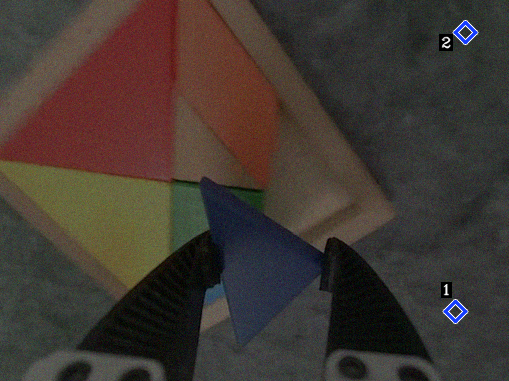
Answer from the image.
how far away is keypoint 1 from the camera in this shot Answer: Approximately 0.163 m
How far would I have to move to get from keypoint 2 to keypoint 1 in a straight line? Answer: Approximately 0.118 m
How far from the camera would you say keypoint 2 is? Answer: Approximately 0.118 m
